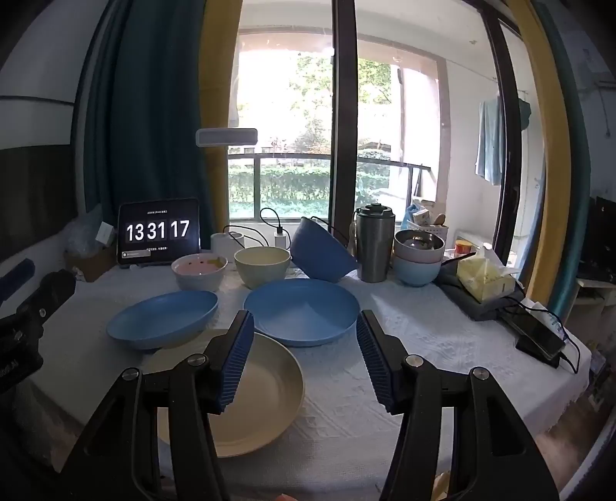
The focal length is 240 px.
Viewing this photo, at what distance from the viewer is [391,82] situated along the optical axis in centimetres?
181.0

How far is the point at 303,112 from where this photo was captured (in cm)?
165.0

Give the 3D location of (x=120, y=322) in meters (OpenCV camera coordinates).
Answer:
(-0.298, 0.115, 0.284)

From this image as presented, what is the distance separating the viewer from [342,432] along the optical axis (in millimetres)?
187

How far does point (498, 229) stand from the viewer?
33.00 inches

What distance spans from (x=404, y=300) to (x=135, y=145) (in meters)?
0.800

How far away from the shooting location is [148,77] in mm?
437

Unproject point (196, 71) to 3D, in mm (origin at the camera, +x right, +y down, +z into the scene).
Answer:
(-276, -459, 429)

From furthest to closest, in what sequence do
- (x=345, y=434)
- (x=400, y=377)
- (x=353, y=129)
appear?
1. (x=353, y=129)
2. (x=345, y=434)
3. (x=400, y=377)

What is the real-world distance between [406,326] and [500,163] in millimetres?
1700

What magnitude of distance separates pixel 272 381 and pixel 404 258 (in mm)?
359

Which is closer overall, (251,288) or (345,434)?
(345,434)

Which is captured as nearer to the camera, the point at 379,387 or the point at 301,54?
the point at 379,387

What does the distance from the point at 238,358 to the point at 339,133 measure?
0.727 m

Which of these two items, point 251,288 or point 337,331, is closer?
point 337,331

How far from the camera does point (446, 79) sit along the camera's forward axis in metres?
1.642

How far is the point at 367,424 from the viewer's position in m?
0.194

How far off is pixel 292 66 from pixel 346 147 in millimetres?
1433

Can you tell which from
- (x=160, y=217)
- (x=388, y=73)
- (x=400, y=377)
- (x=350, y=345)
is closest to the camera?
(x=400, y=377)

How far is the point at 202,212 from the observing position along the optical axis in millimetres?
612

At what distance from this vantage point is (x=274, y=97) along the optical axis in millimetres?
1585

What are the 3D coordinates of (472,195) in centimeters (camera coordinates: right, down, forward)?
(177.0, -59.1, 200.5)

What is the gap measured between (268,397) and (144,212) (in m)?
0.577
